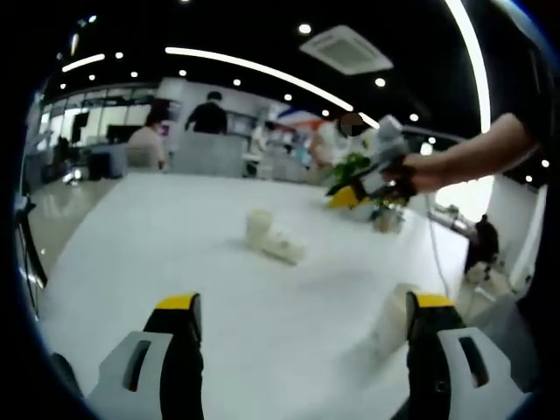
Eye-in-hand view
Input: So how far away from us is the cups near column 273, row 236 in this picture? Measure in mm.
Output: 389 mm.
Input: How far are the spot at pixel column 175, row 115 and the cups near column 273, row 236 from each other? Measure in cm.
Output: 294.2 cm.
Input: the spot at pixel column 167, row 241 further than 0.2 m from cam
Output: Yes.
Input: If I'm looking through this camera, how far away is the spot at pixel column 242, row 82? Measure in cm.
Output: 389.6 cm.
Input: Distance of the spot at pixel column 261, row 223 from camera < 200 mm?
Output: No.
